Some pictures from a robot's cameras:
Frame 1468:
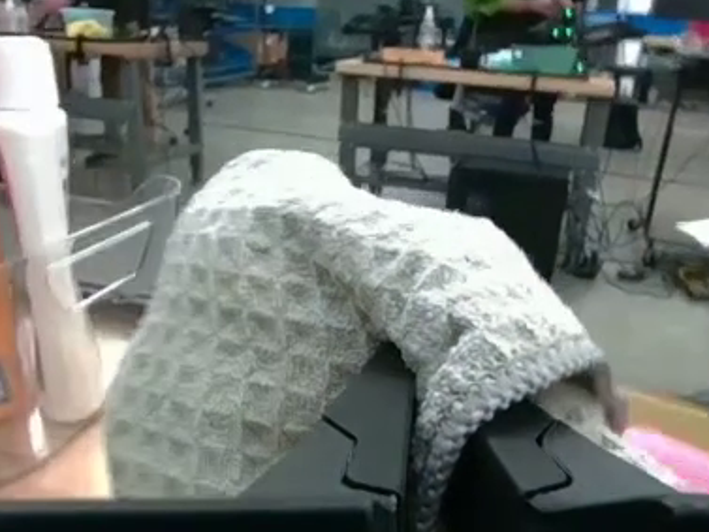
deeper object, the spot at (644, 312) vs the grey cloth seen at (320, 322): The spot at (644, 312)
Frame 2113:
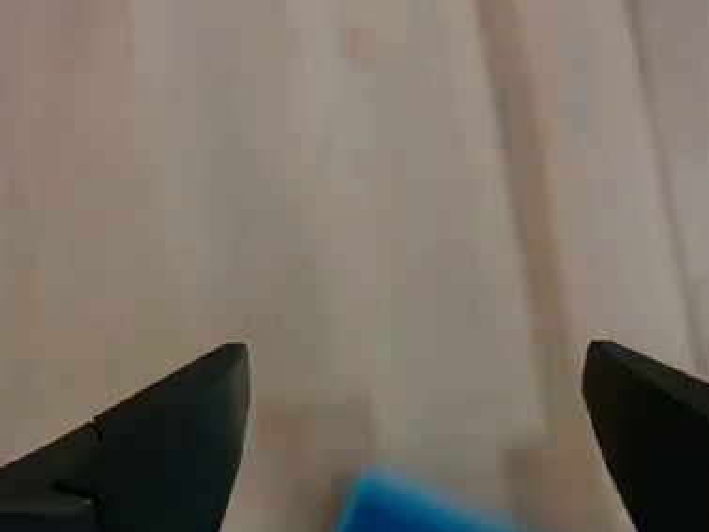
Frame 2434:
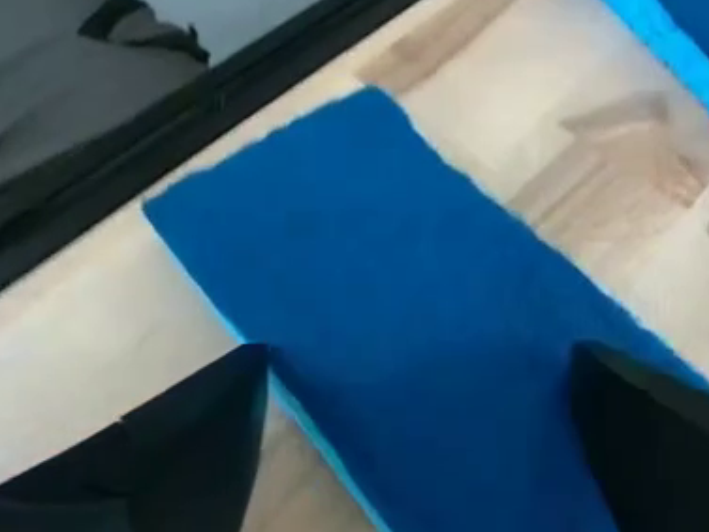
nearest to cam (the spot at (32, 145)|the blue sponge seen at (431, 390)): The blue sponge seen at (431, 390)
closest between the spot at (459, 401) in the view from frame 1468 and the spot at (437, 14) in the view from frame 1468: The spot at (459, 401) in the view from frame 1468
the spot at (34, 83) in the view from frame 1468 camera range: 0.26 metres
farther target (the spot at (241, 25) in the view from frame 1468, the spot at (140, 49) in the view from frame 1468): The spot at (241, 25) in the view from frame 1468
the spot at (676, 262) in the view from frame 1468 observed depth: 2.73 metres
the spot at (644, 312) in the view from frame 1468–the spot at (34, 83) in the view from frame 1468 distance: 2.50 metres
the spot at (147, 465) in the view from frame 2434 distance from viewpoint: 0.06 metres
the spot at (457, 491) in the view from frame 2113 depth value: 0.16 metres
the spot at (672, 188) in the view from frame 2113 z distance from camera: 0.17 metres
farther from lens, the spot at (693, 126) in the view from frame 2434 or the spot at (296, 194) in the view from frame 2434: The spot at (693, 126) in the view from frame 2434
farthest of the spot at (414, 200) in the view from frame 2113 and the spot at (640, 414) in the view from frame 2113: The spot at (414, 200) in the view from frame 2113
